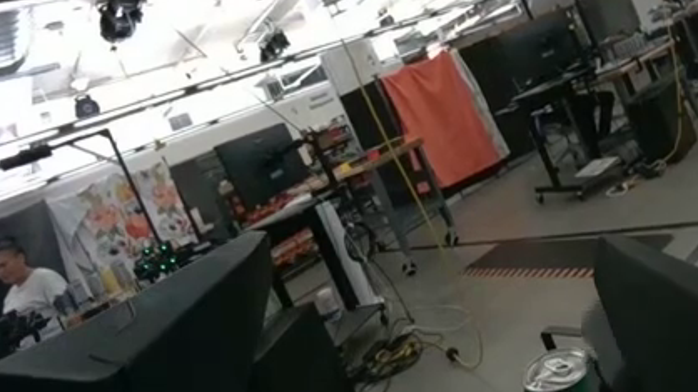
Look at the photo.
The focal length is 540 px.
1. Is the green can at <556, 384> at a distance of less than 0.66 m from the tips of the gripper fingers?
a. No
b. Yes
b
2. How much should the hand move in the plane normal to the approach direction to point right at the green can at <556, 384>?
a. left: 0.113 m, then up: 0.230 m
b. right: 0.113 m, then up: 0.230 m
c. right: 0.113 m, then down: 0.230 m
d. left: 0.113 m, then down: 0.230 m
c
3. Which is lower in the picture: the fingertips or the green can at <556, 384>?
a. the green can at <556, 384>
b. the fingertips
a
